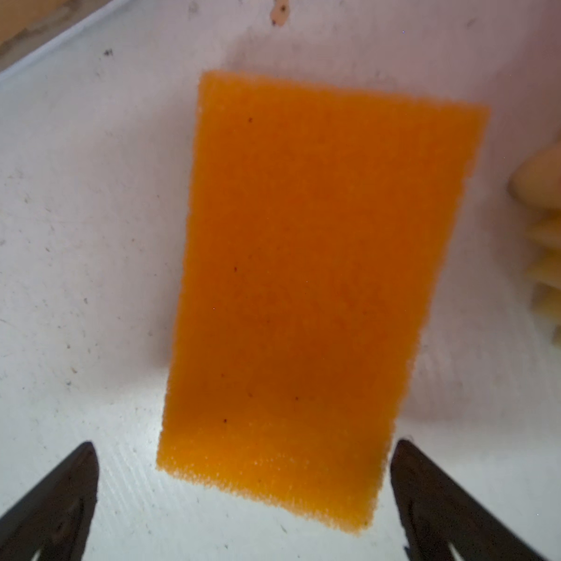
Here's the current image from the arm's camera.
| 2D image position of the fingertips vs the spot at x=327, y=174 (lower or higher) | lower |
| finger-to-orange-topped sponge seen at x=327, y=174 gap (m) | 0.081 |
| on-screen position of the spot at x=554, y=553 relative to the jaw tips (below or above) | below |
